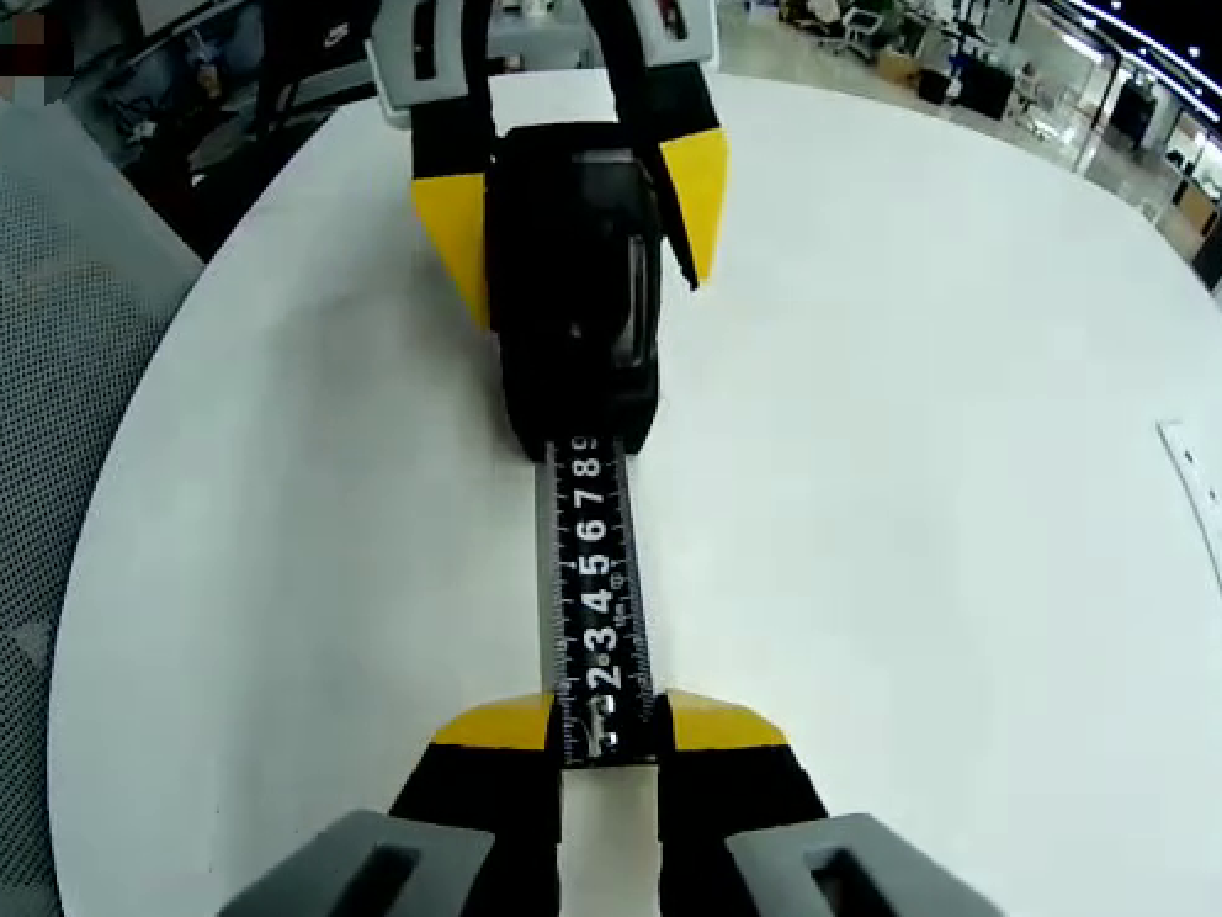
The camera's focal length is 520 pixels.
The true width of the tape measure @ (604, 686) is 2.3 cm.
